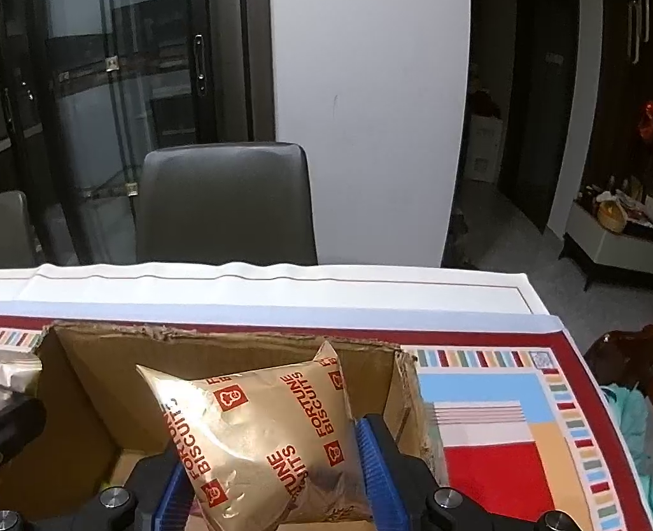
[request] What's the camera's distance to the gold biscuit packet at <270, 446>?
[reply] Approximately 8.5cm.
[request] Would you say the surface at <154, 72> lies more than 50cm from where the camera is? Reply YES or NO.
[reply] YES
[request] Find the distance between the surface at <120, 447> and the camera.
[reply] Approximately 27.9cm.
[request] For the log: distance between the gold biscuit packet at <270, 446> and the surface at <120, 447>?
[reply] roughly 27.8cm
